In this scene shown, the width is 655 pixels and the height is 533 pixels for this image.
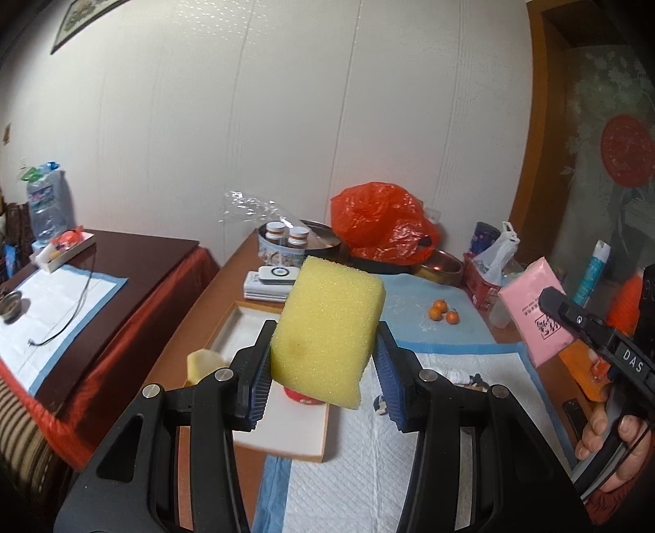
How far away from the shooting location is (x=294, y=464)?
0.255 metres

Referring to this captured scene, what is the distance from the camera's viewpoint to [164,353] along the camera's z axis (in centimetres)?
36.7

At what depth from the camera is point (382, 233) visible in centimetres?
69.7

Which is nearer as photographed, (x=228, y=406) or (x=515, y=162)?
(x=228, y=406)

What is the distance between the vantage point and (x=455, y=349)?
0.492 meters

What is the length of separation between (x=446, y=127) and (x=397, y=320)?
28.02 inches

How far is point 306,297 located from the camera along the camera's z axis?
0.105 metres

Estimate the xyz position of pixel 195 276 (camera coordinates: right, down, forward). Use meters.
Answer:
(-0.482, 0.032, 0.856)

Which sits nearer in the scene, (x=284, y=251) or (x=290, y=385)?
(x=290, y=385)

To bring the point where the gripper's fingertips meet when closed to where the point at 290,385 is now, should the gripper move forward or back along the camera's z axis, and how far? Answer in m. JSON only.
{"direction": "back", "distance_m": 0.037}

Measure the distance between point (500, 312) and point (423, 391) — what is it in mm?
664

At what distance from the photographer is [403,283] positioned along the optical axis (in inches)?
27.20

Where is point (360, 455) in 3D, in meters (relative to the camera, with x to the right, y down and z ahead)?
(0.049, 0.258, 0.276)

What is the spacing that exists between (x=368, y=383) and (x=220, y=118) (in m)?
0.942

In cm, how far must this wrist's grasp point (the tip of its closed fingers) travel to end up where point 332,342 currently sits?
3.4

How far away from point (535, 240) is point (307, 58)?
45.04 inches

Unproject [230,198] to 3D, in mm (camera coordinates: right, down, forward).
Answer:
(-327, -243, 815)

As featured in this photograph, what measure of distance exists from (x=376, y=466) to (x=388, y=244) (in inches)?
22.27

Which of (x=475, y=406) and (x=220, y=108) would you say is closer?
(x=475, y=406)

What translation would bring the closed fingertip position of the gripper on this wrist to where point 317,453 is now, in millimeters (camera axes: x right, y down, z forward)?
(-9, 212, 142)

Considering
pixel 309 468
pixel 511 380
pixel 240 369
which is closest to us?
pixel 240 369

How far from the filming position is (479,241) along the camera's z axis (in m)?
0.841

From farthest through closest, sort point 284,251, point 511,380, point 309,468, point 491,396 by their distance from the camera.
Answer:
point 284,251 > point 511,380 > point 309,468 > point 491,396

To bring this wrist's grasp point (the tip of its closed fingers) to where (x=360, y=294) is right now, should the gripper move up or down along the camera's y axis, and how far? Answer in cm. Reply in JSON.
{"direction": "up", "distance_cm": 2.4}

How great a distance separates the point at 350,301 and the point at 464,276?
0.821 m

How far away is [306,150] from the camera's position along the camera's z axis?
81.0 centimetres

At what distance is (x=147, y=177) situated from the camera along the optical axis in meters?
0.844
